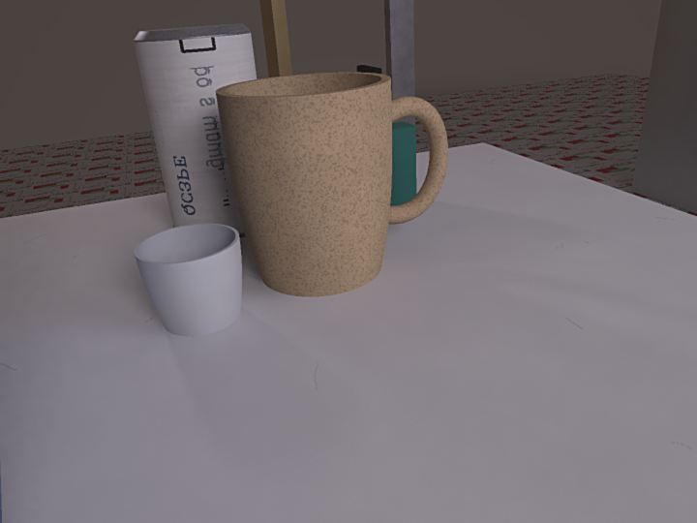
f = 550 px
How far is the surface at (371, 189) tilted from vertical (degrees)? 4
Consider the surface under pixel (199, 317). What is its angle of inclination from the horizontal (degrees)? 80
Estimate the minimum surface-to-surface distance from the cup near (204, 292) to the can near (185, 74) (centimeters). 6.5
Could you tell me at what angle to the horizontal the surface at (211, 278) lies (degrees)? 86
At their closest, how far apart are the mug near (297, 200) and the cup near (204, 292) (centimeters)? 0.9
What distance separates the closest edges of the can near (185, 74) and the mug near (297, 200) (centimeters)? 2.7
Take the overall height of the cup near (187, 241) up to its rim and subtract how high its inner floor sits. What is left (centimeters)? 3.5
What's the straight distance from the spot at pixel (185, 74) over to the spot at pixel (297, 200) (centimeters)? 11.4
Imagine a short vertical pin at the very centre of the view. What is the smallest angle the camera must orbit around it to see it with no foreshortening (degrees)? 25
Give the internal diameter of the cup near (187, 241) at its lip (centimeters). 4.2
